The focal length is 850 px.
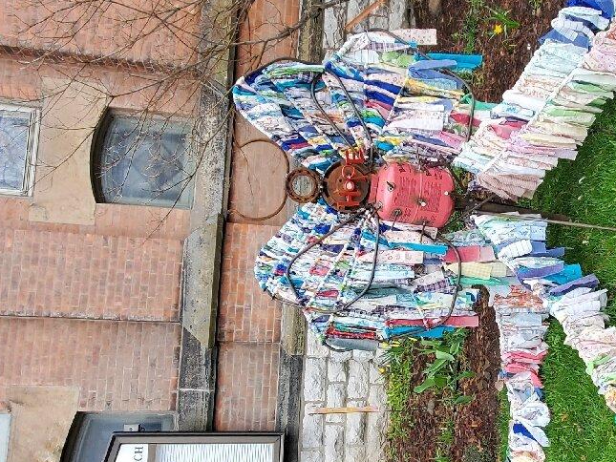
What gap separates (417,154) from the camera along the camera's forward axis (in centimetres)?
636

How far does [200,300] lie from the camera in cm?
834

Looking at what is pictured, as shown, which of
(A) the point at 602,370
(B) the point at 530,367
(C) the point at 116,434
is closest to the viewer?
(A) the point at 602,370

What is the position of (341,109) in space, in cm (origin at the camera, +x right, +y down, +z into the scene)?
(26, -88, 625)

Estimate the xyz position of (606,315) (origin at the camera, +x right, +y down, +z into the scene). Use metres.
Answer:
(2.10, 0.60, 5.75)

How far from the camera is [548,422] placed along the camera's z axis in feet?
21.3

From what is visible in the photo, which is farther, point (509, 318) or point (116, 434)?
point (116, 434)

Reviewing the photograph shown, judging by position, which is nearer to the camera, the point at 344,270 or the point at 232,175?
the point at 344,270

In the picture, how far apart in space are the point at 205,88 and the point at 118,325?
2.46 m

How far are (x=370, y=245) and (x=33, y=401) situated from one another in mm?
3907

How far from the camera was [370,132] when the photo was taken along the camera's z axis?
6.34 metres

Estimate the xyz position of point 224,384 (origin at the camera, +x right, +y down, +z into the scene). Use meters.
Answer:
(-0.76, 1.49, 8.55)

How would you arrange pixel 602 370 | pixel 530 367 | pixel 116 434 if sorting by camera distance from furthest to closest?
1. pixel 116 434
2. pixel 530 367
3. pixel 602 370

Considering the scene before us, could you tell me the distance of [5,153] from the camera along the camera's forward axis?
884cm

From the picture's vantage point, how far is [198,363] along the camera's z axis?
8.44 meters

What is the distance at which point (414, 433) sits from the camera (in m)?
8.77

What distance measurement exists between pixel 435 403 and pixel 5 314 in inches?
159

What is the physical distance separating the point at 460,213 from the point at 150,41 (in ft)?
12.4

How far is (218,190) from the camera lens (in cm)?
871

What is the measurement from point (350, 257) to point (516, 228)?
1218 millimetres

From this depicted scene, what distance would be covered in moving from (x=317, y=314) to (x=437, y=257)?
40.8 inches

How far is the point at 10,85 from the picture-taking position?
8774mm

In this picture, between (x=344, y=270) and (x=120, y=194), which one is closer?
(x=344, y=270)
